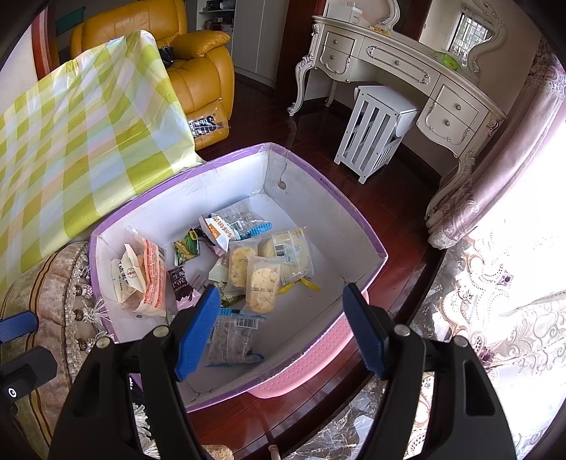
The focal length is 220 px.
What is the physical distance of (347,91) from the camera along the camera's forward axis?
1423 millimetres

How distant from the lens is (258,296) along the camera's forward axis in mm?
262

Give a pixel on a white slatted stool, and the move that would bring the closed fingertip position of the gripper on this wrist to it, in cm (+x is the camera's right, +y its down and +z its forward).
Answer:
[375,131], offset (44.3, -52.0, 76.2)

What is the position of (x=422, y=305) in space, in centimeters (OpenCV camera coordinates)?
(56.4, 29.0, 71.1)

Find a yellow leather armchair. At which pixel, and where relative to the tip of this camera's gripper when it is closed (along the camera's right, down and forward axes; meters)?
[198,74], offset (-0.398, -0.788, 0.650)

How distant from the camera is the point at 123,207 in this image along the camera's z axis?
222 mm

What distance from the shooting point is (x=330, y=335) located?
11.17 inches

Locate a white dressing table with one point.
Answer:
(400,71)

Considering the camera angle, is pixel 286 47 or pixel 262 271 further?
pixel 286 47

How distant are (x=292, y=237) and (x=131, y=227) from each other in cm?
23.4

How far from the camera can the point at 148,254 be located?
0.246m

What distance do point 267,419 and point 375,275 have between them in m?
0.714

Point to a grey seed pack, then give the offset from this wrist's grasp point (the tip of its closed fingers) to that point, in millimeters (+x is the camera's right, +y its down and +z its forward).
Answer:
(234,340), offset (-59, 91, 104)

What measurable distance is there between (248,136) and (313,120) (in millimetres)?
551

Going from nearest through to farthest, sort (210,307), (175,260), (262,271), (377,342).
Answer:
(377,342)
(210,307)
(262,271)
(175,260)

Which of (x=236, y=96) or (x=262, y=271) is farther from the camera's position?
(x=236, y=96)

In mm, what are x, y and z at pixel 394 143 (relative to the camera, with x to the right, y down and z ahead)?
(617, -492, 1017)

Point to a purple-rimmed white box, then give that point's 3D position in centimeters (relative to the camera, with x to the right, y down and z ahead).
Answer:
(318, 198), at (5.3, -5.0, 31.1)

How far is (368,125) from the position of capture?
35.44 inches

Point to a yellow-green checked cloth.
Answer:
(81,142)

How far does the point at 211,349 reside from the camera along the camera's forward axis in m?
0.234

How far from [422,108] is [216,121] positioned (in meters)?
1.091

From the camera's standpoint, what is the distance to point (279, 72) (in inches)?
52.71
